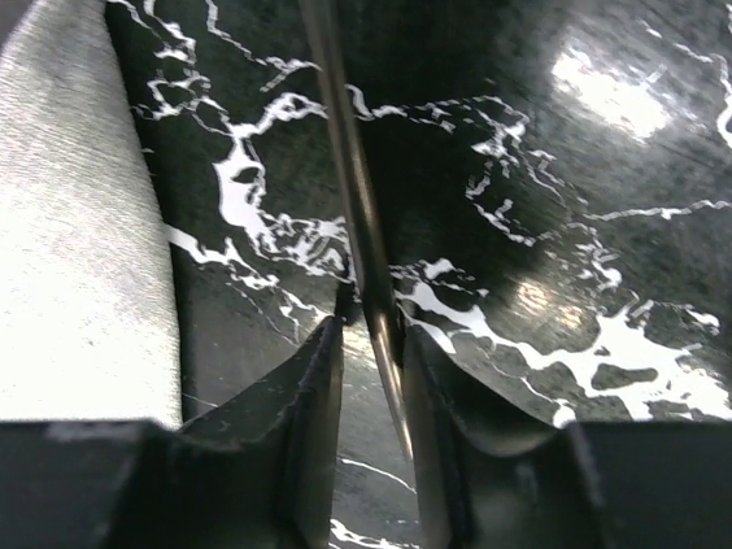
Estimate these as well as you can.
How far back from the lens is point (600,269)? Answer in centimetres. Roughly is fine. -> 13
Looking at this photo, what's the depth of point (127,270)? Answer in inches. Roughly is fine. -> 6
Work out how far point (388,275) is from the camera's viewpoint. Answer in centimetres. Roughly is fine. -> 14
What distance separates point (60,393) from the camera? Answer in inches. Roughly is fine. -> 8
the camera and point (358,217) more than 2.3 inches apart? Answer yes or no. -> Yes
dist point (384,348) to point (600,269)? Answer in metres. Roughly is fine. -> 0.06
